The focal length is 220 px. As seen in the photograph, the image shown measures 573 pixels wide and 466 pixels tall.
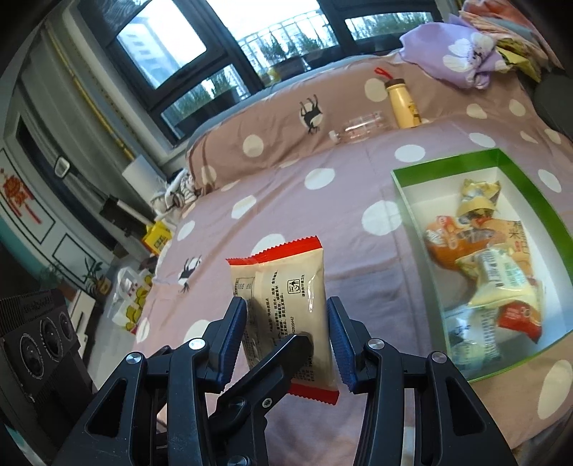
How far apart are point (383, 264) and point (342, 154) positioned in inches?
12.54

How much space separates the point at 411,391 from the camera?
0.151 meters

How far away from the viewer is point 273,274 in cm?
11.7

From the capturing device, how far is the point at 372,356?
0.069m

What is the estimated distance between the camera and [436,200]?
27.4 centimetres

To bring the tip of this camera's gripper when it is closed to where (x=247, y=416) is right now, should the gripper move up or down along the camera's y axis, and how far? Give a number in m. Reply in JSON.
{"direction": "down", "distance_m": 0.025}

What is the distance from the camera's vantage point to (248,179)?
0.600 metres

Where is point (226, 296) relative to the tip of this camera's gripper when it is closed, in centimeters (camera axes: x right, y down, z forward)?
(-9.8, 4.8, 22.2)

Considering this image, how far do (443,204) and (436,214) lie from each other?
0.078ft

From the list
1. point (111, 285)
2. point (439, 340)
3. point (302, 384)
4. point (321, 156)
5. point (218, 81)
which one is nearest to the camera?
point (302, 384)

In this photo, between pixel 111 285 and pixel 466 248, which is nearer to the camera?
pixel 466 248

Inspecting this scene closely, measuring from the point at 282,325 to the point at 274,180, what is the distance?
0.463 m

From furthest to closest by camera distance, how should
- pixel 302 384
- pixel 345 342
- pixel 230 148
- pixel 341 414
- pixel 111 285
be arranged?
1. pixel 111 285
2. pixel 230 148
3. pixel 341 414
4. pixel 302 384
5. pixel 345 342

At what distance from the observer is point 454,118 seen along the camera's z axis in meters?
0.377

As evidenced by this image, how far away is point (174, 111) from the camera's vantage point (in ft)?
3.570

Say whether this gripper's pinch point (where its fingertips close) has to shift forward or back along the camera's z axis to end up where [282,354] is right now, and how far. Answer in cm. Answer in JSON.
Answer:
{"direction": "back", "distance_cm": 4.1}

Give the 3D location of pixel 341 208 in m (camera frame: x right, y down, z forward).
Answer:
(0.095, -0.064, 0.363)

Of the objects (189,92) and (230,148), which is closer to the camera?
(230,148)

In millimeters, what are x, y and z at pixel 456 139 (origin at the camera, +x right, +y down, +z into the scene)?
(368, -230, 330)

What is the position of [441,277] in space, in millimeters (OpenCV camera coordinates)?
(180, 36, 209)

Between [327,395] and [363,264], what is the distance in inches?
7.98

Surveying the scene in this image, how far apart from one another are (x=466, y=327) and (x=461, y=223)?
11.2 cm

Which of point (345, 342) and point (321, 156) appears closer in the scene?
point (345, 342)

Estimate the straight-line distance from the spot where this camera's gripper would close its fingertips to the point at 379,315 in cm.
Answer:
14.6

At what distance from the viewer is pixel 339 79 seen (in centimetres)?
46.3

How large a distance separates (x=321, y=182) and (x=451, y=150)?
29.1cm

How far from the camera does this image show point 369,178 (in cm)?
38.0
